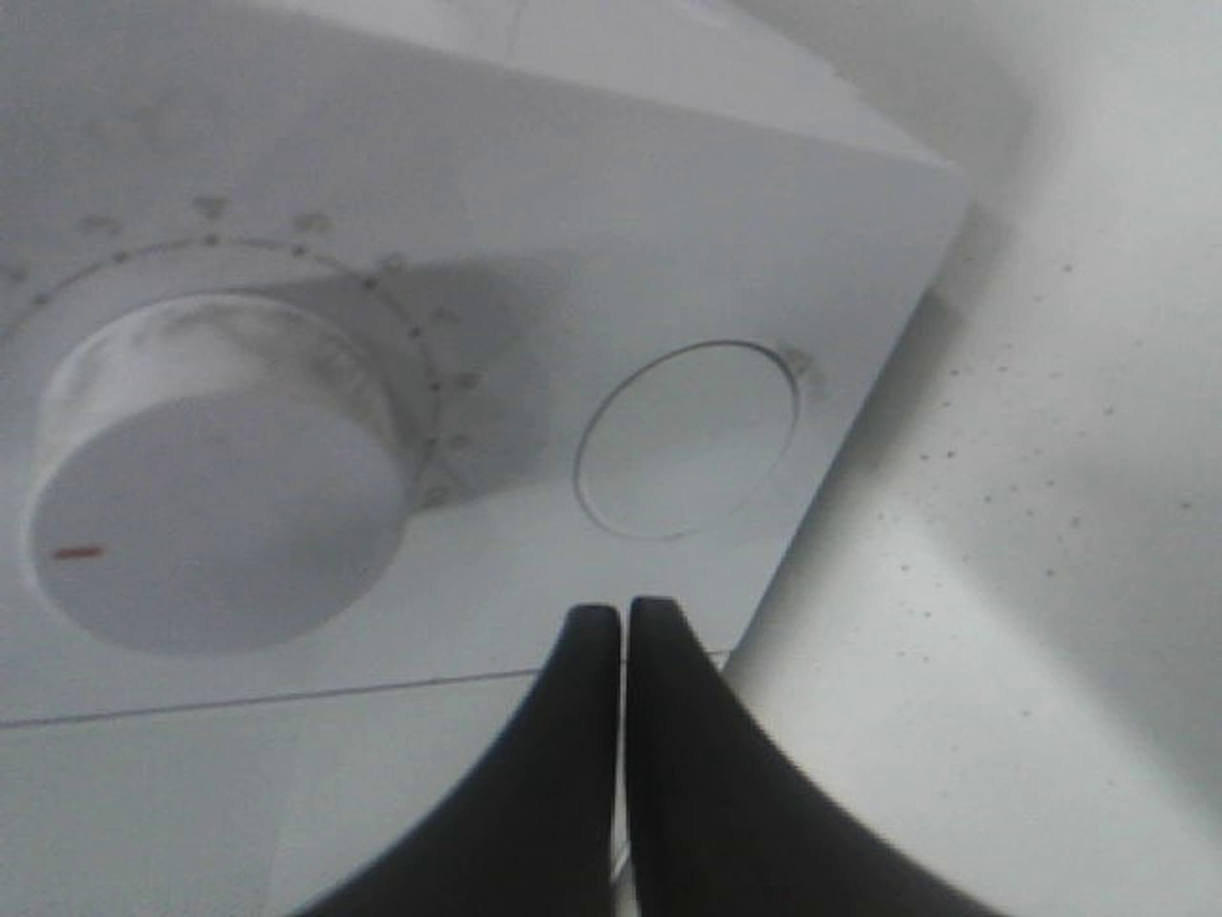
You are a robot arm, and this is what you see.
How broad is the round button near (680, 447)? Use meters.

0.032 meters

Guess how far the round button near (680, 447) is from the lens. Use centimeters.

12.9 centimeters

